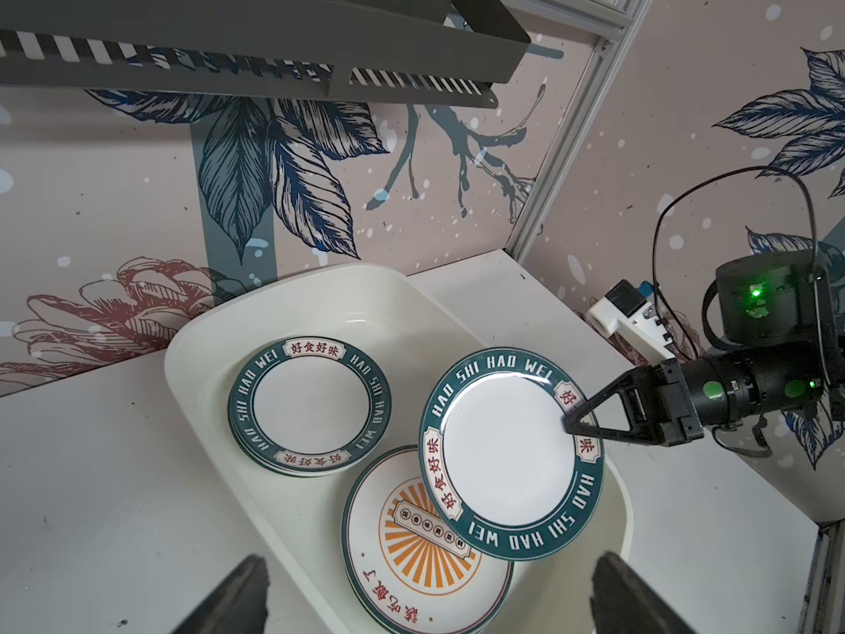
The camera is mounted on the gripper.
Need depth of the held plate at (511, 452) from the camera. (Unit: millimeters) Roughly is fine.
384 millimetres
I'm curious how wide the teal-rimmed plate at (309, 413) is. (Unit: millimeters) Roughly is fine.
182 millimetres
Tell me the distance between the camera and the sunburst plate at (416, 567). (Unit: millimeters) Roughly is fine.
393 millimetres
Measure how far the countertop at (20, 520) and the teal-rimmed plate at (309, 413) are from each other. (Unit: millimeters) Roughly is fine.
253 millimetres
which one closer to camera, the teal-rimmed plate at (309, 413) or the plastic bin?
the teal-rimmed plate
